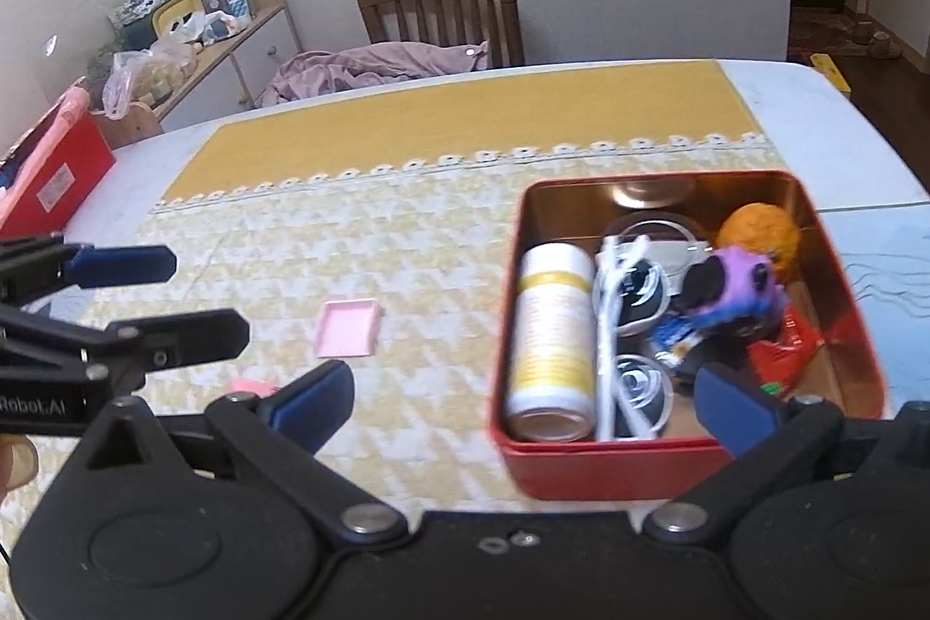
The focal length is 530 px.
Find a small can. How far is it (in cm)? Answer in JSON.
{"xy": [551, 388], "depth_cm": 23.7}
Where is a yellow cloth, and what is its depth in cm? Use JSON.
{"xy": [657, 101], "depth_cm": 51.1}
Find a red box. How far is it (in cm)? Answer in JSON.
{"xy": [559, 210], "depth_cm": 35.0}
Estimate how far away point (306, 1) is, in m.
1.17
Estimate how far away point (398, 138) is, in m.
0.53
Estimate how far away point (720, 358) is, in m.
0.27
